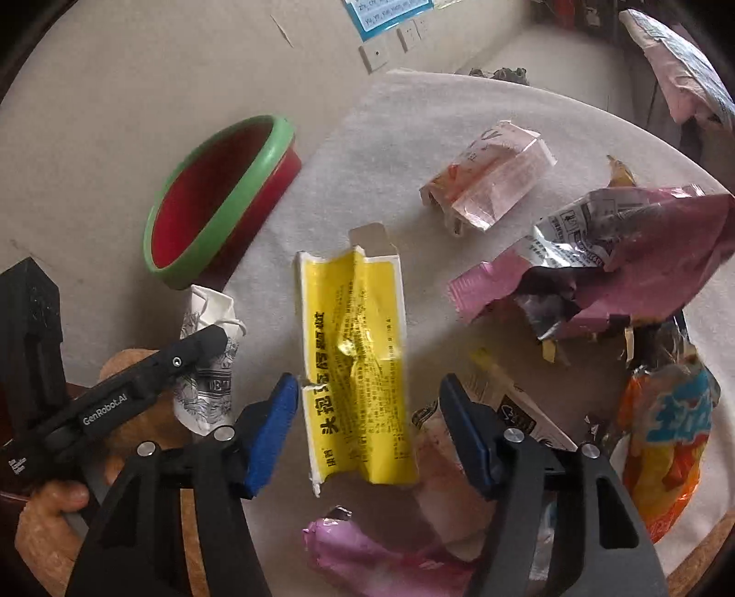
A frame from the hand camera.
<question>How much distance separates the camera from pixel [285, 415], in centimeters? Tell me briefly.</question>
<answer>The z-distance from the camera to pixel [285, 415] is 9.6 cm.</answer>
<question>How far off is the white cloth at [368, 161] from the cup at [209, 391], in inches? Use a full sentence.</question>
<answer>The real-world distance between the cup at [209, 391] and the white cloth at [368, 161] is approximately 8.4 in.</answer>
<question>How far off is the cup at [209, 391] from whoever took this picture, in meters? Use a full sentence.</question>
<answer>Seen from the camera, the cup at [209, 391] lies at a depth of 0.152 m.</answer>
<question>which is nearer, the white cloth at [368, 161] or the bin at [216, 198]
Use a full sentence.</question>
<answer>Of the white cloth at [368, 161] and the bin at [216, 198], the camera is closer to the white cloth.</answer>
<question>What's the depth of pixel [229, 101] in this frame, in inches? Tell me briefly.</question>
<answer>The distance from the camera to pixel [229, 101] is 14.4 in.</answer>
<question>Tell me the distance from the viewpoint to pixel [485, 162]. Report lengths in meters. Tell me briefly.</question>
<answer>The depth of pixel [485, 162] is 0.141 m.</answer>
